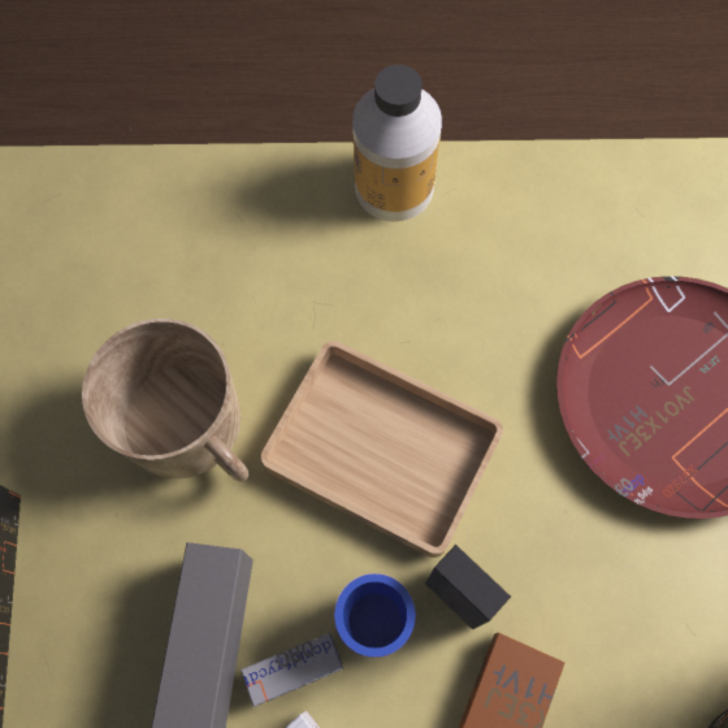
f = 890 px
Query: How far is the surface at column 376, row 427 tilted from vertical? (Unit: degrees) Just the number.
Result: 90
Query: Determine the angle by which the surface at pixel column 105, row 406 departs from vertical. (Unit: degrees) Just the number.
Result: 3
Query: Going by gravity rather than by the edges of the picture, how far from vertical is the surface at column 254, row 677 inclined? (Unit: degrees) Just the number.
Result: 90
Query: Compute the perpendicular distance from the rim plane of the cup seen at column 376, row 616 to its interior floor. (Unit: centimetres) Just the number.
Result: 5.9
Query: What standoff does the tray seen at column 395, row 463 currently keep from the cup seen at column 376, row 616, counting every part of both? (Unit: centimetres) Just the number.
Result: 3.0
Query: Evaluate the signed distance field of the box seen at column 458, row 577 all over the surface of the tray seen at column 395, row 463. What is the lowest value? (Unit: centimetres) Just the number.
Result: 0.5
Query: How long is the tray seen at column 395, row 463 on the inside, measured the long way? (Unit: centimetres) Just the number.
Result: 12.8
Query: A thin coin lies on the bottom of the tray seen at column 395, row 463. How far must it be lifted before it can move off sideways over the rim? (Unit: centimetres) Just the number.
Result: 1.8
